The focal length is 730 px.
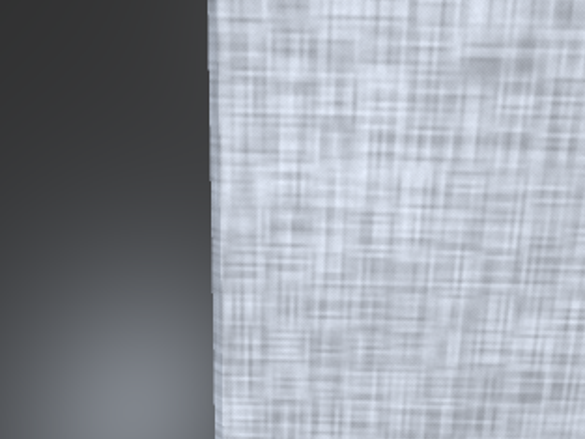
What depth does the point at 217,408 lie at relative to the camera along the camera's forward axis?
15.5cm

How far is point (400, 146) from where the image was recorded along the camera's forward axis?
0.457ft

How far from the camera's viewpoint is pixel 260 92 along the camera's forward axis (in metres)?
0.137

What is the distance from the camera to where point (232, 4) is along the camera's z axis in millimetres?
133

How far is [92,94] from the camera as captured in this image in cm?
91.9

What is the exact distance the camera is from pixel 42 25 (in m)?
0.899
